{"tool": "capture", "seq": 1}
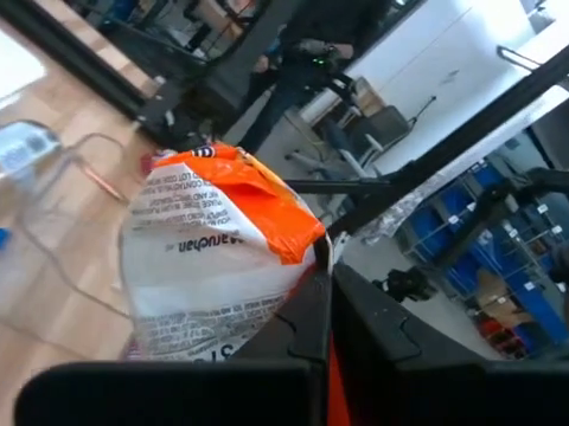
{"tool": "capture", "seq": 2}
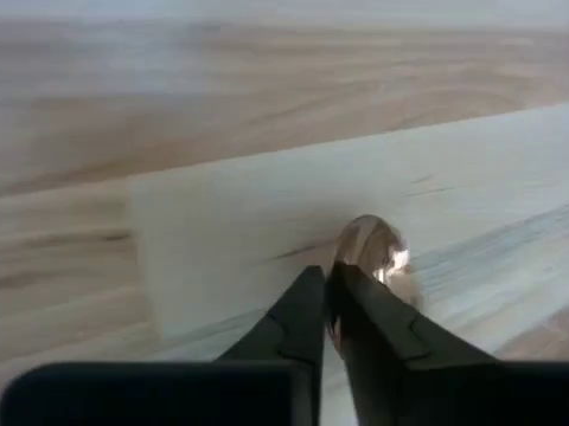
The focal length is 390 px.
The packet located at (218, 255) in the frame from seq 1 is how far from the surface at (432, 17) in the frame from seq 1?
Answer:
4.70 m
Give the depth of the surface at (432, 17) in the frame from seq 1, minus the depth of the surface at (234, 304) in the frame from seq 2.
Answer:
3.90 m
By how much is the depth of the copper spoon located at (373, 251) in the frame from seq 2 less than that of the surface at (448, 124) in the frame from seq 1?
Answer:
4.21 m
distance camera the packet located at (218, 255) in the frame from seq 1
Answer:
0.11 m
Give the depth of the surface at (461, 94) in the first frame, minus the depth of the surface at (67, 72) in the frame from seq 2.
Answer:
4.12 m
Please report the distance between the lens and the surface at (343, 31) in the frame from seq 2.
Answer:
0.11 m
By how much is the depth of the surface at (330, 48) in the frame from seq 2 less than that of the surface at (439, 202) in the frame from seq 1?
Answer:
4.68 m
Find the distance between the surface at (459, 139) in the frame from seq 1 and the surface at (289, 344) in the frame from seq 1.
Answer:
0.69 m
